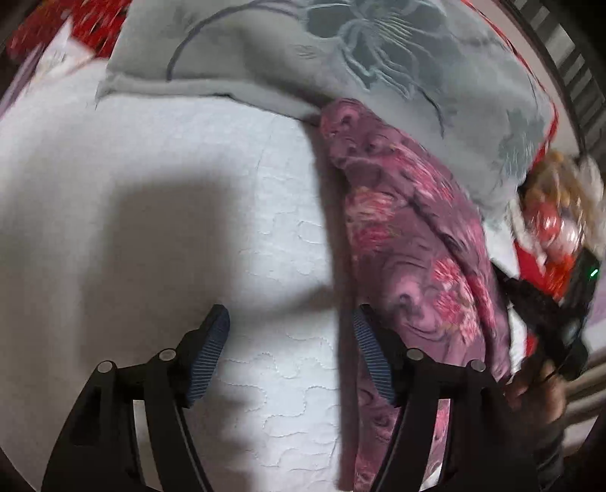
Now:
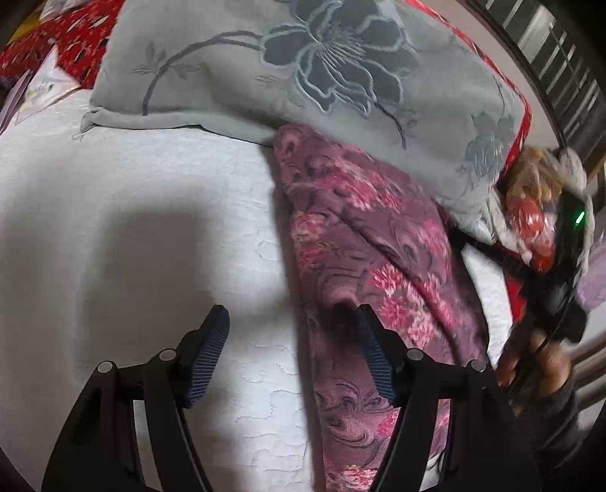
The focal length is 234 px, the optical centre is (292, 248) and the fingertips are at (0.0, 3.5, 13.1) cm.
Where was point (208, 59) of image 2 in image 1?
[244, 24]
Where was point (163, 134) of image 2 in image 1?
[187, 103]
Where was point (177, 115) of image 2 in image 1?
[204, 83]
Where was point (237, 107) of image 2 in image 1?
[273, 77]
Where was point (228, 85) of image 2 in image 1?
[265, 53]
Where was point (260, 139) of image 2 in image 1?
[296, 113]
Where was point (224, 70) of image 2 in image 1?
[261, 37]
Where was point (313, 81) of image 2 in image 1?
[356, 57]
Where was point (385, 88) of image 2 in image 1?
[429, 73]
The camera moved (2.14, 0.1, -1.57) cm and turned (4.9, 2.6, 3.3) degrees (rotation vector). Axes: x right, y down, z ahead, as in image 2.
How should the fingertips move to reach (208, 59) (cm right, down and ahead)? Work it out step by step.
Match in image 1: (244, 24)
Lens distortion: too large to triangulate
Estimated depth: about 15.5 cm
Right of the camera: about -7.9 cm
Down from the camera: about -17.7 cm
From the fingertips = (right, down, depth) - fingertips = (-7.9, -17.7, 15.5) - (0.0, 3.5, 13.1) = (-7.9, -21.2, 2.4) cm
Between the fingers? no
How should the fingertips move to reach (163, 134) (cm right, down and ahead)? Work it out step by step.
Match in image 1: (187, 103)
Lens distortion: too large to triangulate
Estimated depth: about 20.6 cm
Right of the camera: about -14.3 cm
Down from the camera: about -12.5 cm
From the fingertips = (right, down, depth) - fingertips = (-14.3, -12.5, 20.6) - (0.0, 3.5, 13.1) = (-14.3, -16.0, 7.5) cm
Between the fingers? no
